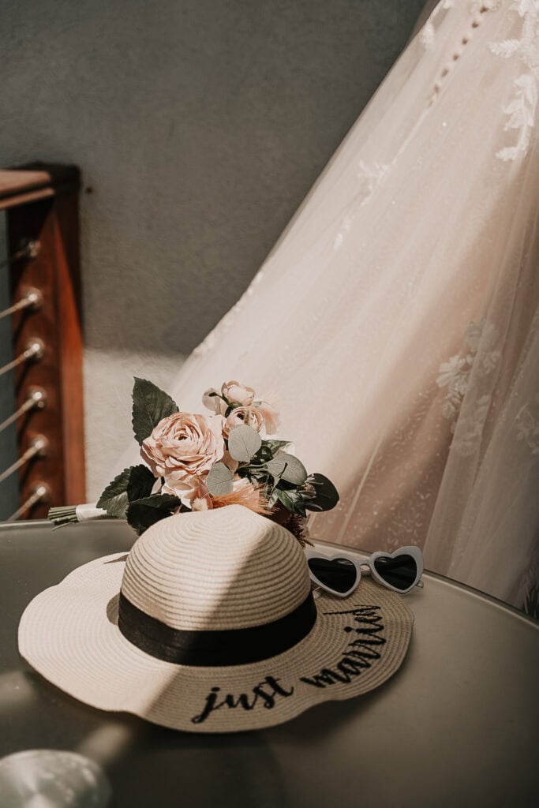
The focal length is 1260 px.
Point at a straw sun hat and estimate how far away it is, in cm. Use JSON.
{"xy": [212, 628], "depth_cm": 118.5}
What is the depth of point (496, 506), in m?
1.691
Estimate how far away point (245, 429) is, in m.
1.386
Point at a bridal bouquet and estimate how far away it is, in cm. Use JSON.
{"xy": [208, 463], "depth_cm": 136.6}
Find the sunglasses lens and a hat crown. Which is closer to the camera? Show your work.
Sunglasses lens: at (334, 573), depth ≈ 137.2 cm
Hat crown: at (215, 570), depth ≈ 118.7 cm
Comparison: 118.7 < 137.2
Closer: hat crown
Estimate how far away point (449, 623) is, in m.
1.358
